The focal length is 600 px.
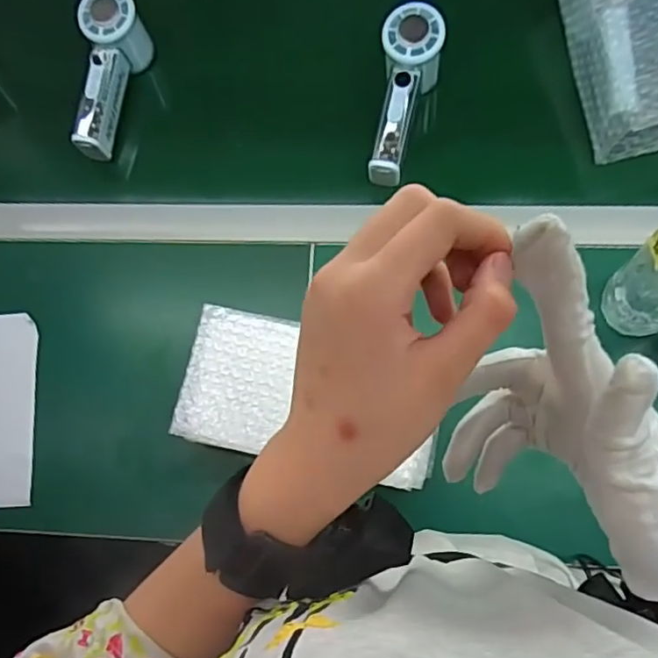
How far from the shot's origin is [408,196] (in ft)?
0.767

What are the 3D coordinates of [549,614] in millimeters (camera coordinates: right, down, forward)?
(83, 108, 211)

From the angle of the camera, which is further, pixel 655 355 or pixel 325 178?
pixel 325 178

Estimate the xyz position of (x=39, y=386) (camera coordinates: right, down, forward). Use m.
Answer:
(-0.291, 0.063, 0.608)

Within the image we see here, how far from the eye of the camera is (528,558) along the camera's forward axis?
398 millimetres

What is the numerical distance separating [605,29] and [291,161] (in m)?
0.417

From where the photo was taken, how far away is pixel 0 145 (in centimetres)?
78.2

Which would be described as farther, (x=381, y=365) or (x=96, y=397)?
(x=96, y=397)

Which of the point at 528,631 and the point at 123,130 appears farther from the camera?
the point at 123,130

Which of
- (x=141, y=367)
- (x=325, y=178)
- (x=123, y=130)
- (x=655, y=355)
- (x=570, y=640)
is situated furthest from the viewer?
(x=325, y=178)

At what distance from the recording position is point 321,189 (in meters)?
0.895

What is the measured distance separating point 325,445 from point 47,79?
0.925 m

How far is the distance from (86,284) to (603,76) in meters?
0.528

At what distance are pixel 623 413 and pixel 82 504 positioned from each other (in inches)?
21.30

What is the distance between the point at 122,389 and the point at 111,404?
0.019 metres

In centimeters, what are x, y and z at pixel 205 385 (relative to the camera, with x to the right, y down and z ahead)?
(-11.1, 5.5, 54.0)

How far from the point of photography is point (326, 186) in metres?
0.890

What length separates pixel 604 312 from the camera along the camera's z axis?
569 millimetres

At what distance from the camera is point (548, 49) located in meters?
0.700

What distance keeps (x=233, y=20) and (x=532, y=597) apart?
0.788 metres

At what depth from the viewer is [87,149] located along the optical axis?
656 millimetres

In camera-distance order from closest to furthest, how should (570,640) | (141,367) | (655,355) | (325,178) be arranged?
(570,640), (655,355), (141,367), (325,178)

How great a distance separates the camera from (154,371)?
0.625 metres
